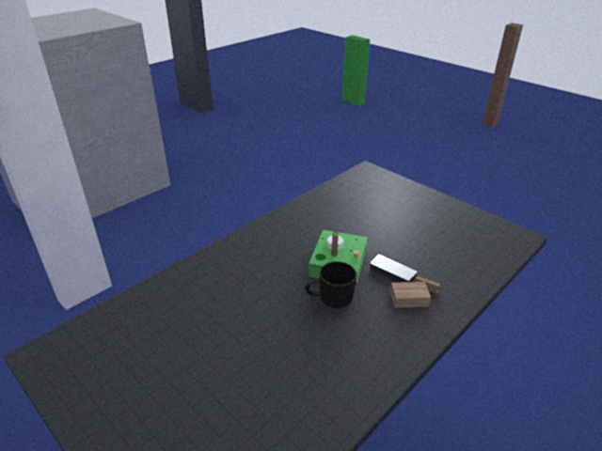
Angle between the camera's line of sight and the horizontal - 36°
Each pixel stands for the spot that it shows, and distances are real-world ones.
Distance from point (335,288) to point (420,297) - 8 in
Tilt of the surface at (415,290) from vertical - 90°
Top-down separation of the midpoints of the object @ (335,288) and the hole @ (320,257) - 4 in
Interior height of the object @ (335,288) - 3 in
